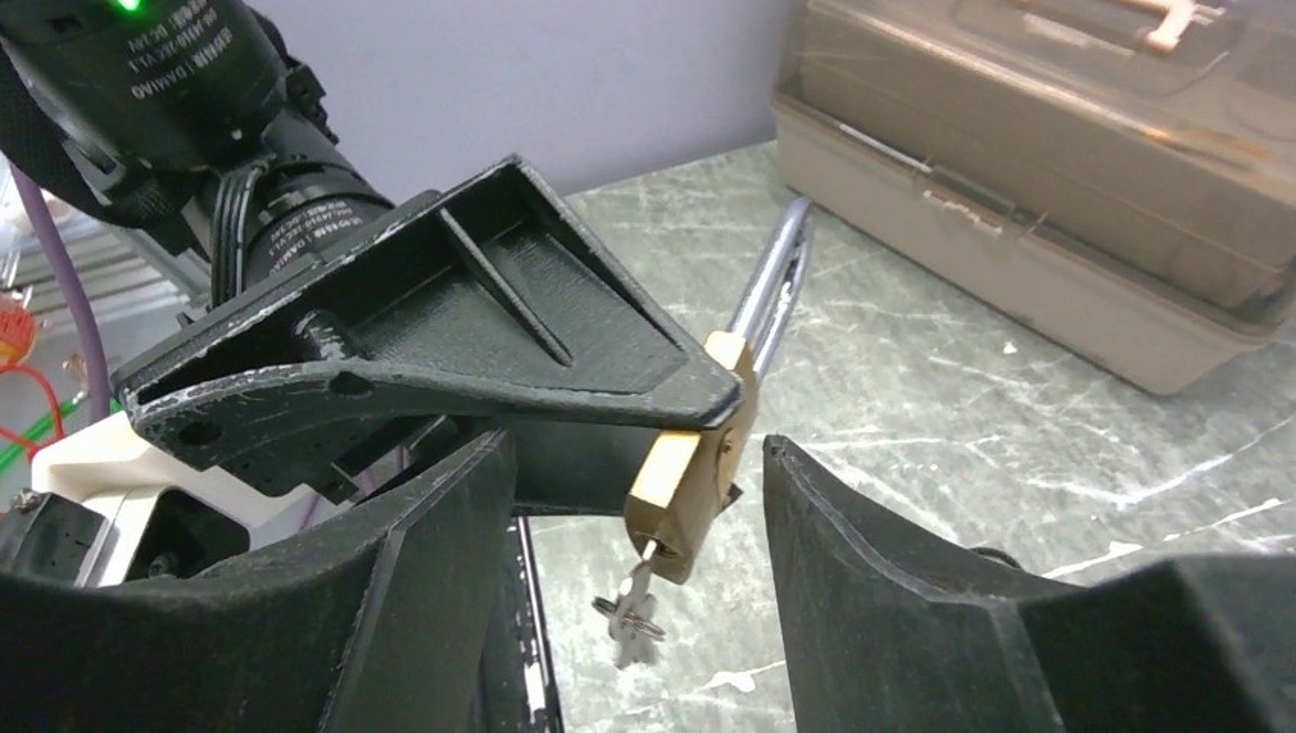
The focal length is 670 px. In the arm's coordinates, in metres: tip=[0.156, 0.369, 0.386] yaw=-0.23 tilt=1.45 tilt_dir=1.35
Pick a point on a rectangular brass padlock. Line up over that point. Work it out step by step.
Rectangular brass padlock: at (677, 497)
Going straight down, the gripper lands at: (634, 446)
Offset right in the image ≈ 0.009 m
Offset up in the image ≈ -0.014 m
Image right, in the arm's axes = (cos(yaw), sin(yaw)) = (cos(-0.23), sin(-0.23)) = (0.974, -0.228)
Image up, in the arm's axes = (-sin(yaw), cos(yaw)) = (0.228, 0.974)
Move = offset right × image right + offset up × image up = 0.009 × (0.974, -0.228) + (-0.014) × (0.228, 0.974) = (0.006, -0.016) m
Goal = tip + move = (0.156, 0.369) + (0.006, -0.016) = (0.162, 0.353) m
Length of the move = √(0.006² + (-0.016)²) = 0.017 m
Lined up to begin with (within 0.02 m)? 0.017 < 0.02, so yes
